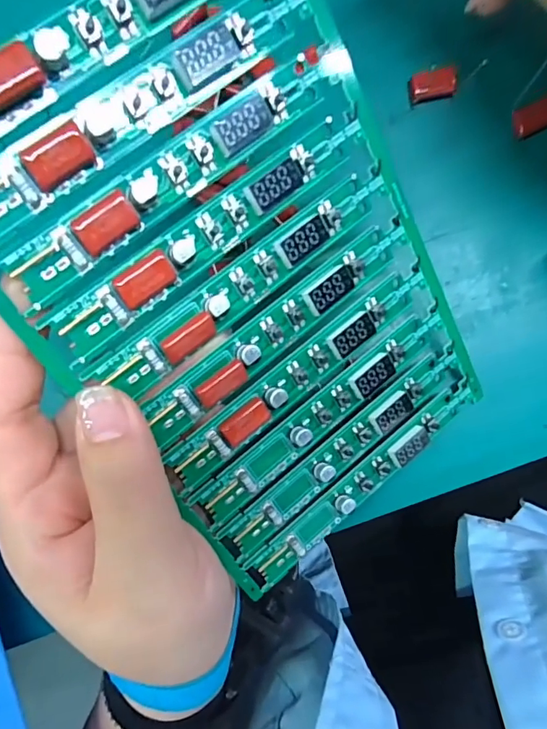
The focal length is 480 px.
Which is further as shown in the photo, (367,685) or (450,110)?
(450,110)

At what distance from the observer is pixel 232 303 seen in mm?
149

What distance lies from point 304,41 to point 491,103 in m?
0.088

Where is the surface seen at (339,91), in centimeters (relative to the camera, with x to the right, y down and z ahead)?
(1.8, -7.6, 15.8)

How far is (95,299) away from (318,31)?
3.83 inches

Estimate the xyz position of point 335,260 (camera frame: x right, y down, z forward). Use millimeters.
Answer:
(19, -31, 162)

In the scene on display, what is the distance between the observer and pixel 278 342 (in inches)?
6.11

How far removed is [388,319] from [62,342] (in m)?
0.106

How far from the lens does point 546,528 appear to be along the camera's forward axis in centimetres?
31.3

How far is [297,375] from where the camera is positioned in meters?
0.159

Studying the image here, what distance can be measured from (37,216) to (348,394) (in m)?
0.106

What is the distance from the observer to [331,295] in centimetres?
15.7

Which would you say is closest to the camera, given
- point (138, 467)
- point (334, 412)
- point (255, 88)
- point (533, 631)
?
point (138, 467)

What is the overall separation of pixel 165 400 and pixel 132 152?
65 millimetres

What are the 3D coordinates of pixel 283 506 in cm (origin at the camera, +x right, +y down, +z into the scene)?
(0.3, 5.1, 16.1)

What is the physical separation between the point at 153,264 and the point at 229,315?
0.088ft

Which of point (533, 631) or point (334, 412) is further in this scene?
point (533, 631)

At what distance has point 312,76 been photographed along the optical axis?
154 millimetres

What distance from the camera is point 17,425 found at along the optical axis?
126 millimetres

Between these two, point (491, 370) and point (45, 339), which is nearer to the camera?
point (45, 339)

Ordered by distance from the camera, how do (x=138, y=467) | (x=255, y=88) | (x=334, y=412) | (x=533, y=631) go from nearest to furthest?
1. (x=138, y=467)
2. (x=255, y=88)
3. (x=334, y=412)
4. (x=533, y=631)

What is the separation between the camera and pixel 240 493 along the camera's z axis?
154 mm

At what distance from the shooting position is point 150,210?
0.452ft
